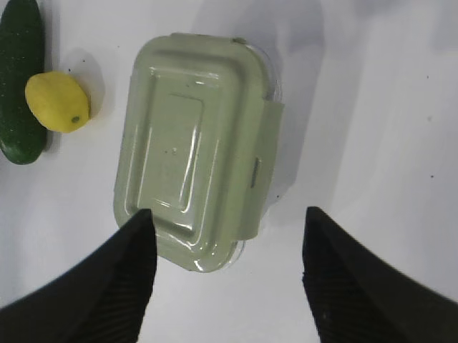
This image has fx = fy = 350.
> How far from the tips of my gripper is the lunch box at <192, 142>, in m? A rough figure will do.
0.10
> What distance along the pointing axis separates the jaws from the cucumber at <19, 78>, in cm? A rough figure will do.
25
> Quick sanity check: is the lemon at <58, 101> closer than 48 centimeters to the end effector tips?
Yes.
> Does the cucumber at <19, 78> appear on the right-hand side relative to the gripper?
No.
